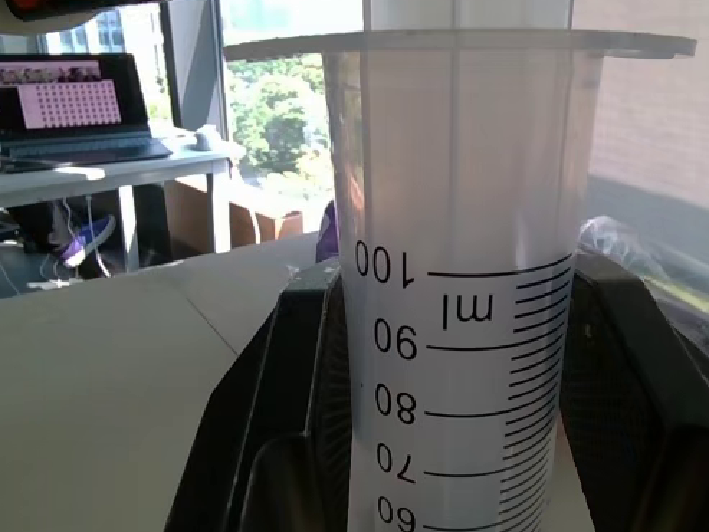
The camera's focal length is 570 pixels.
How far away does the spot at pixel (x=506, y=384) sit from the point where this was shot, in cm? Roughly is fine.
Its depth is about 7 cm.
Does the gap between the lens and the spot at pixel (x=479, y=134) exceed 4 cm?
Yes.
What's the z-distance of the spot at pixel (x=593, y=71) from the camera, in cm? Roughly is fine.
7 cm or so.
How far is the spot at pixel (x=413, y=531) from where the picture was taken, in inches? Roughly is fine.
Its depth is about 3 in.
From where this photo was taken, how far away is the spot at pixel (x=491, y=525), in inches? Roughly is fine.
Roughly 3 in.
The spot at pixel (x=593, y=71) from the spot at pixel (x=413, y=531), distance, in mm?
Close to 67 mm.
